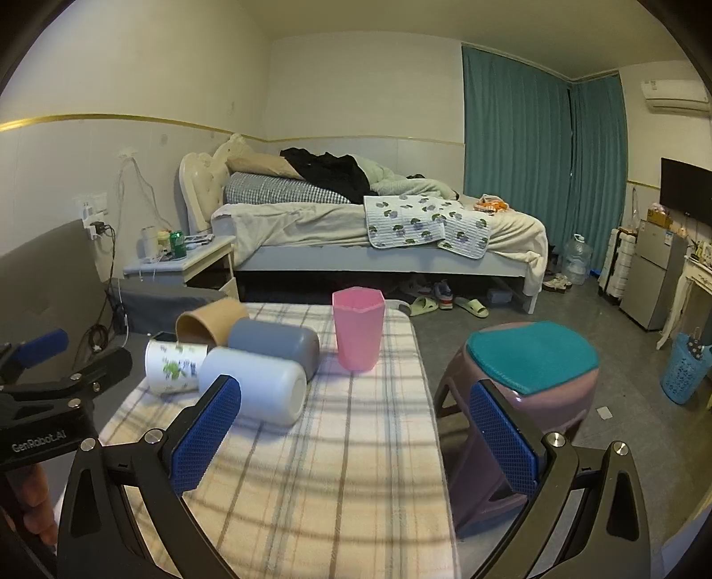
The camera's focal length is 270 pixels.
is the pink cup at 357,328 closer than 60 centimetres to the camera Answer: Yes.
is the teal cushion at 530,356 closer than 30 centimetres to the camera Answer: No.
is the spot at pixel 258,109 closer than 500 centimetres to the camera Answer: Yes.
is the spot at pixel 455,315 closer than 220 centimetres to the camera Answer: Yes.
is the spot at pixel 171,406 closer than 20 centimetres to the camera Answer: No.
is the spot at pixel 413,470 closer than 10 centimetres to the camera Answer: No.
